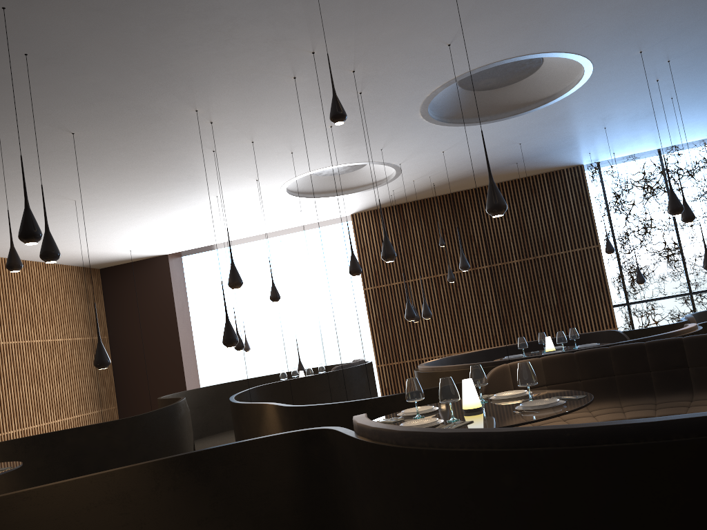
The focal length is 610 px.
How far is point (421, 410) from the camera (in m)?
4.824
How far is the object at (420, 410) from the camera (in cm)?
483.2
